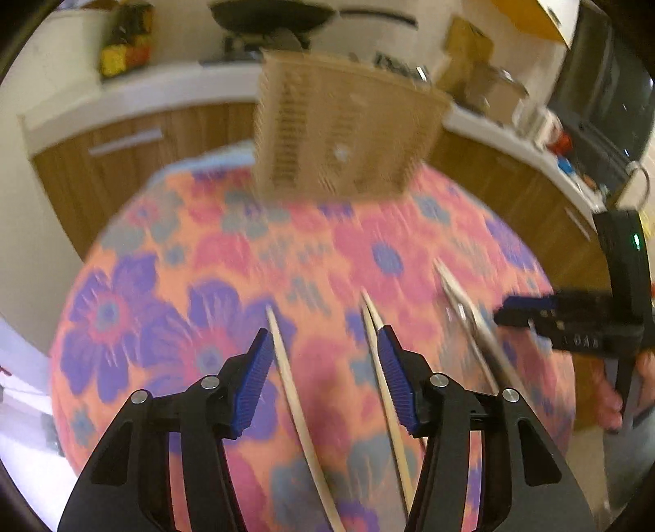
How far back is the surface at (477, 159) relative to the surface at (429, 322), as seen by the camera in meters?

About 0.375 metres

Work out how far the surface at (165, 141) is from the camera's viewpoint. Answer in meters.

About 0.305 metres

Is the surface at (310, 183) in excess of 0.1 metres from the lens?

Yes

